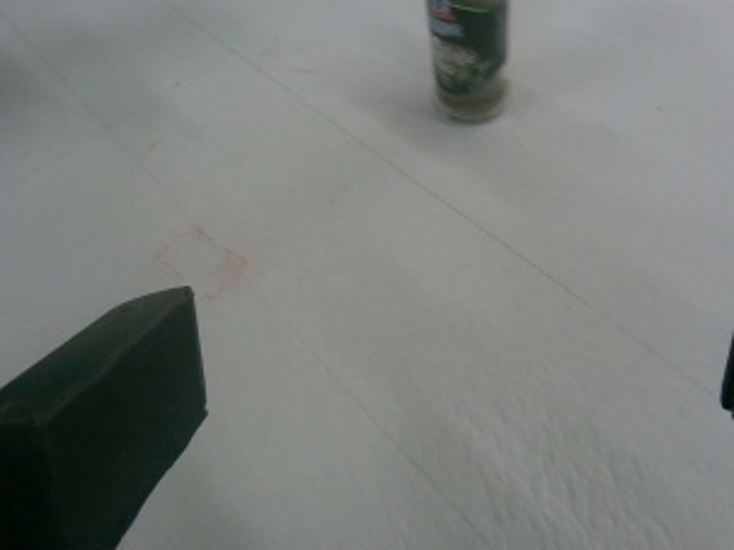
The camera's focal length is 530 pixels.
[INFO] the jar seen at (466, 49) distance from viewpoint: 0.236 metres
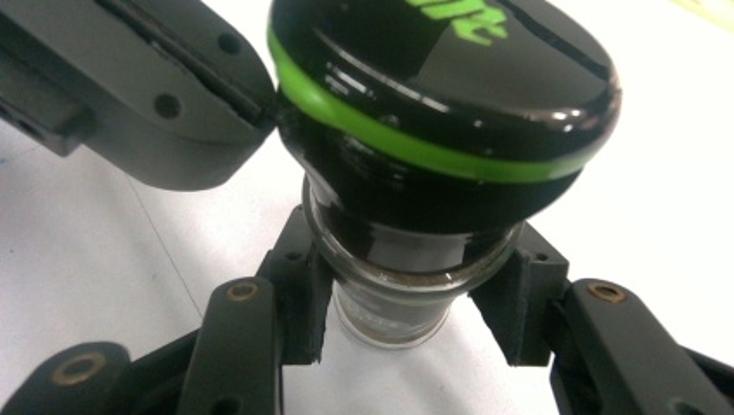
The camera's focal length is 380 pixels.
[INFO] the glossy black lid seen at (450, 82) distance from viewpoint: 0.042 metres
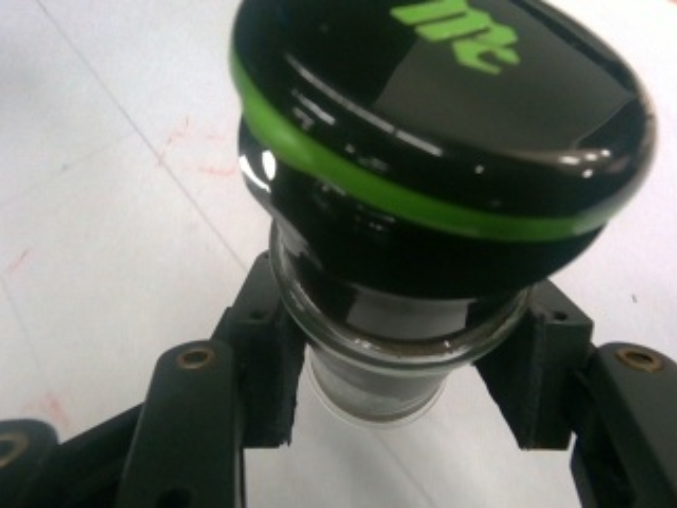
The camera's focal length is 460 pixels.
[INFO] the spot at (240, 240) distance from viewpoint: 0.213 metres
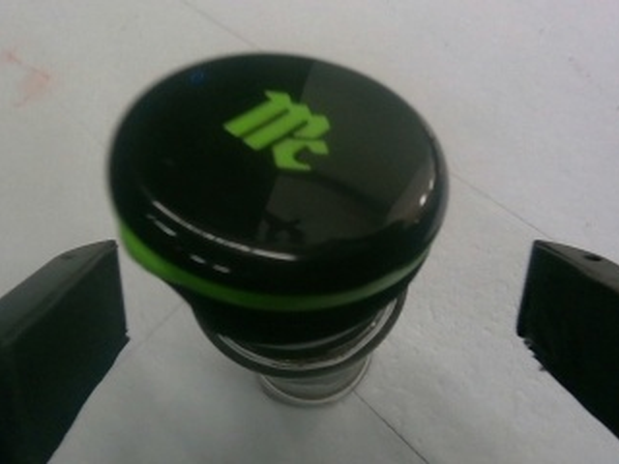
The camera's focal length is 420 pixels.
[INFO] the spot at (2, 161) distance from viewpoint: 0.192 metres
